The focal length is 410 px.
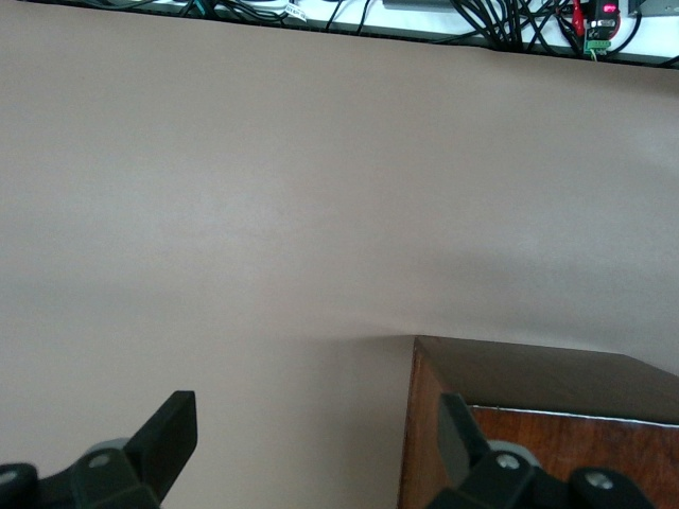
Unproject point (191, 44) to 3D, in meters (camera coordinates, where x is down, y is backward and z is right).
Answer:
(-0.262, -0.496, -0.184)

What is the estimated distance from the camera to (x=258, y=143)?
499 mm

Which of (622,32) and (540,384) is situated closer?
(540,384)

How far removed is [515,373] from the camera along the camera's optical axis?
377mm

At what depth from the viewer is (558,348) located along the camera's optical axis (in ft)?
1.647

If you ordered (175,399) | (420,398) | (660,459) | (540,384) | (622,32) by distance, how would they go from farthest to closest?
1. (622,32)
2. (420,398)
3. (540,384)
4. (660,459)
5. (175,399)

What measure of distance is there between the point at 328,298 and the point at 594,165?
36.1cm

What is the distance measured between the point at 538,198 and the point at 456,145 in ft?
0.388

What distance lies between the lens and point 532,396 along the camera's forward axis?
1.058 ft

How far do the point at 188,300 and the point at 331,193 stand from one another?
0.221 m

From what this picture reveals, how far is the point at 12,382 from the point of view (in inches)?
20.28

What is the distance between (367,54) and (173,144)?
260 millimetres

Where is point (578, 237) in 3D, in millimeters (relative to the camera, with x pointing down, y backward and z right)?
(-27, -497, 287)

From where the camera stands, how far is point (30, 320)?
20.15 inches

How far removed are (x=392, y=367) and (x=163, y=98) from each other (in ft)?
1.420

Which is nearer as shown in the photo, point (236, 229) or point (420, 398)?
point (420, 398)

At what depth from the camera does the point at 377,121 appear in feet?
1.628

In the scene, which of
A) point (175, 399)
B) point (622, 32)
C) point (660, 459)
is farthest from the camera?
point (622, 32)

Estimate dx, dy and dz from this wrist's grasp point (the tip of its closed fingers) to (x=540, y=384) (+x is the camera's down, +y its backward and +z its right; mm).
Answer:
(46, -188, 181)

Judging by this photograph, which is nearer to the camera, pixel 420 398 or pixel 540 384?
pixel 540 384

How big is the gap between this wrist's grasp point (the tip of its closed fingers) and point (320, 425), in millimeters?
377

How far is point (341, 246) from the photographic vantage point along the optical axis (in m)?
0.502

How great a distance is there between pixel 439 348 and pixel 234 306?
0.249 meters

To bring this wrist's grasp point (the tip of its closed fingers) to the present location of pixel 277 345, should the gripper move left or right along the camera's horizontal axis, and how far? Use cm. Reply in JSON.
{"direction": "left", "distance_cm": 7.1}

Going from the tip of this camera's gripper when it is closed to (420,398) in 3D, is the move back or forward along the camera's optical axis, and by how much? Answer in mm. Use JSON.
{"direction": "forward", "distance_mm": 274}

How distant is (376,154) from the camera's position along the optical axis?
498mm

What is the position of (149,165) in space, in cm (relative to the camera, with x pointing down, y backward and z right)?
(-11.4, -50.2, -23.8)
